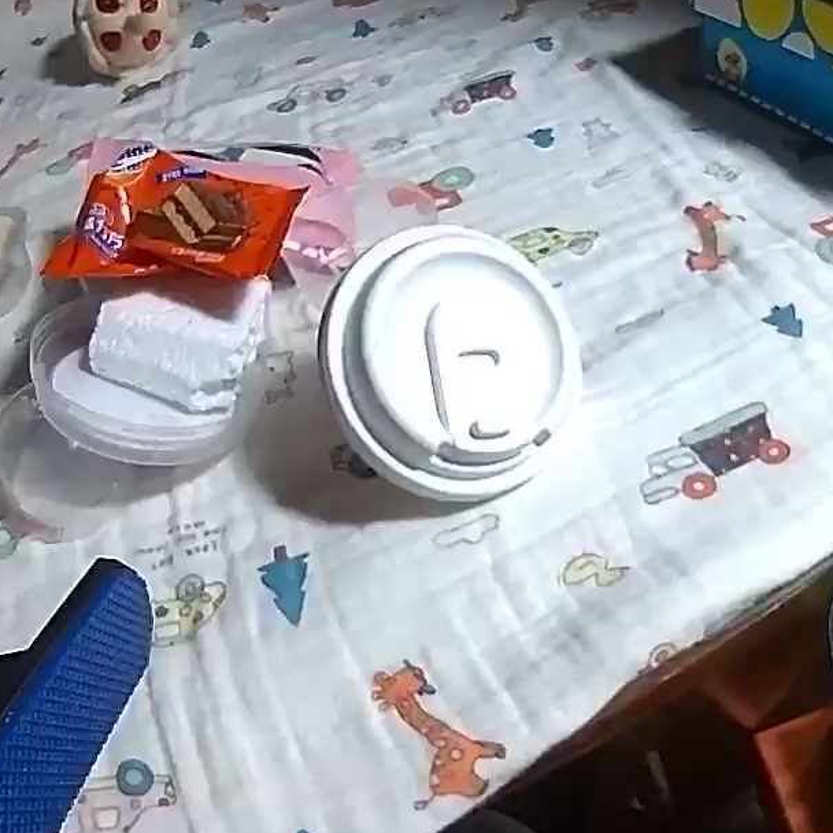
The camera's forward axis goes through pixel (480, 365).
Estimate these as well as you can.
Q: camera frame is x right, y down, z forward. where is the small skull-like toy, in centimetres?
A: (-25.3, -22.0, 52.5)
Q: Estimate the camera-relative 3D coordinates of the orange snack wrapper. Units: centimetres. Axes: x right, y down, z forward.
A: (-12.1, -3.9, 30.9)
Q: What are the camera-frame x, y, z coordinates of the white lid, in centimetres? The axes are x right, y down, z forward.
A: (-1.2, 0.9, 26.7)
